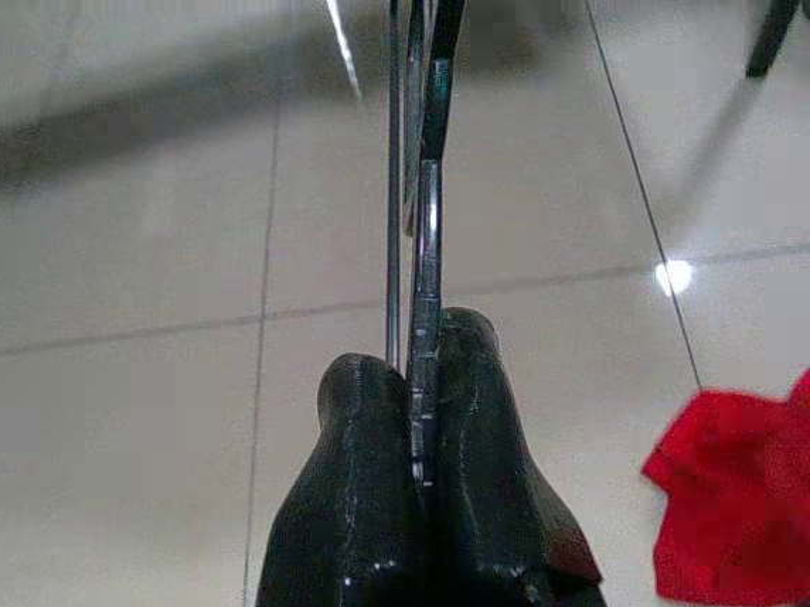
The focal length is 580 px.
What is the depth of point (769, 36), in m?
0.797
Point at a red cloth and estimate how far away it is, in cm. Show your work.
Position in the image: (729, 463)
Opposite edges: (726, 392), (726, 604)
Size in the image = 604 − 392 = 212 px
Real size ≈ 22.4 cm
Distance = focal length × real size / size in the image = 580 × 22.4 / 212 = 61.3 cm
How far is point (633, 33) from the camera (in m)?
0.899
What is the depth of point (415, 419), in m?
0.073
